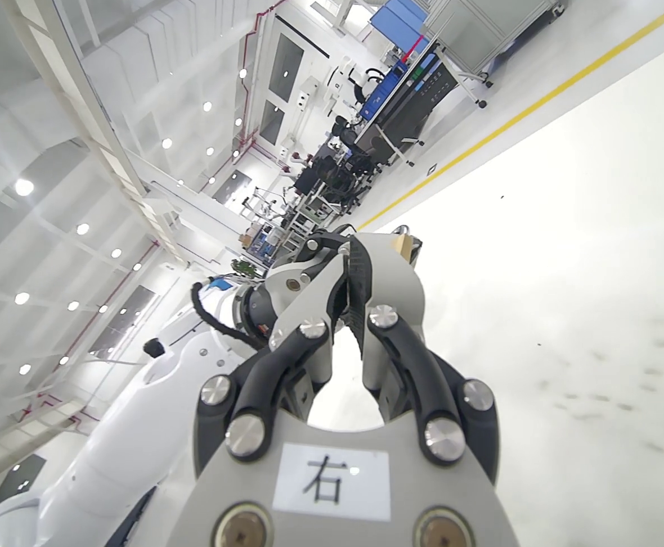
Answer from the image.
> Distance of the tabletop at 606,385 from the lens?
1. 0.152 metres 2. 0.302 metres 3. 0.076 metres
1.
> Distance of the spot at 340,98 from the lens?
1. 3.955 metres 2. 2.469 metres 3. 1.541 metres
1.
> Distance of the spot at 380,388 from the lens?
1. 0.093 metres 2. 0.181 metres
1.
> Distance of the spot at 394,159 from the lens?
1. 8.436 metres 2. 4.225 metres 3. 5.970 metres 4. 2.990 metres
2.
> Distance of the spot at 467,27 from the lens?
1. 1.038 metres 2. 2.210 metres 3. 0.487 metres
2.
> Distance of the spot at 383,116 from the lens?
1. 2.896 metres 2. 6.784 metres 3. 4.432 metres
1.
